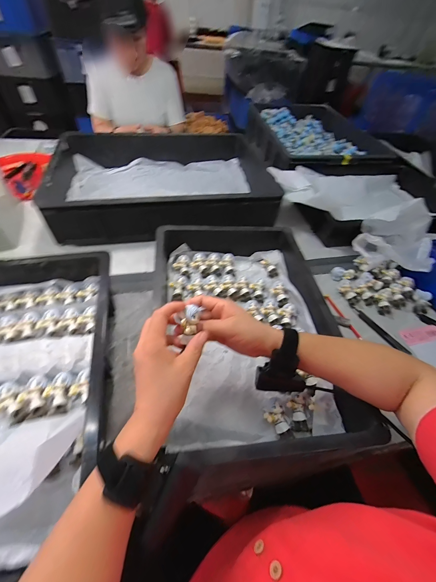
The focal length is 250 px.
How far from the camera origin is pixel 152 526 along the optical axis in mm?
235

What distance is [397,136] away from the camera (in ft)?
2.583

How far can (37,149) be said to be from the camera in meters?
0.877

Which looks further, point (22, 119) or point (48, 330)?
point (22, 119)

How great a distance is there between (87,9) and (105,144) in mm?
1296

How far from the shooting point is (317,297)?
1.543 feet

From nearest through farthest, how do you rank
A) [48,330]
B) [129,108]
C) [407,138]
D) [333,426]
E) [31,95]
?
[333,426] < [48,330] < [407,138] < [129,108] < [31,95]

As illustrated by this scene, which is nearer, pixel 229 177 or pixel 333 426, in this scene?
pixel 333 426

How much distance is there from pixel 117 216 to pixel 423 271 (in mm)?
690

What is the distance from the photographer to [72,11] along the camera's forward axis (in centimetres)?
137.5

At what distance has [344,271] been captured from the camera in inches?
22.98

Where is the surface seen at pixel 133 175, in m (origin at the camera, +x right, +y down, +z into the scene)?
(-0.272, -0.374, 0.797)

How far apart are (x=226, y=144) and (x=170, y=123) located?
0.459 m

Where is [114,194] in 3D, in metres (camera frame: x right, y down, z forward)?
(-0.310, -0.289, 0.738)

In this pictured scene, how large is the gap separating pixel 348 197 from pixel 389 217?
8.05 inches

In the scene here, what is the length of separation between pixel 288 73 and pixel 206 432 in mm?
1996

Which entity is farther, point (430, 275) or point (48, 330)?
point (430, 275)

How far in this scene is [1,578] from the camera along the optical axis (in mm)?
222

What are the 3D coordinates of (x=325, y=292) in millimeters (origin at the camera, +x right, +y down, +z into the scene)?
(259, 4, 596)

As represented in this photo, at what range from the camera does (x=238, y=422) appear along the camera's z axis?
38.7cm

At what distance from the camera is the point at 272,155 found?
0.885 meters

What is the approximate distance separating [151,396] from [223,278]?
0.348 meters

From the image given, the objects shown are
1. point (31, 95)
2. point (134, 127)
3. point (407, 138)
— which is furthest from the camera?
point (31, 95)
